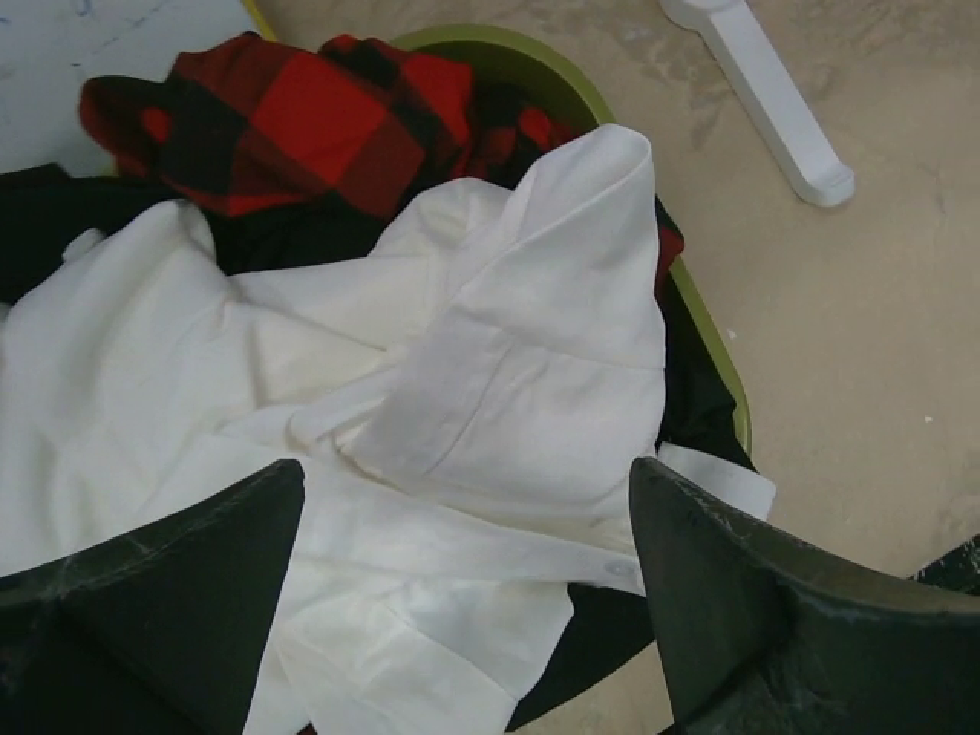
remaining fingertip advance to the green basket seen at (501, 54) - 8.2 inches
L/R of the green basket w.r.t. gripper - right
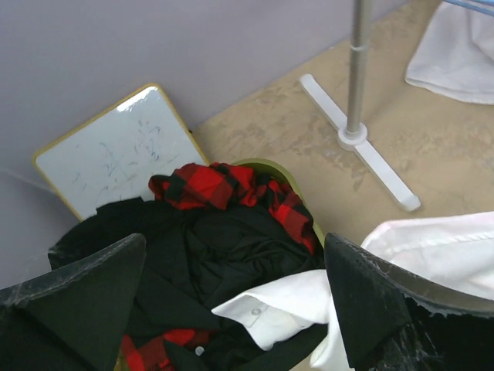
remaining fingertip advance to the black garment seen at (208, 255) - 5.1 inches
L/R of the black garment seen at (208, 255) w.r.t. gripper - left
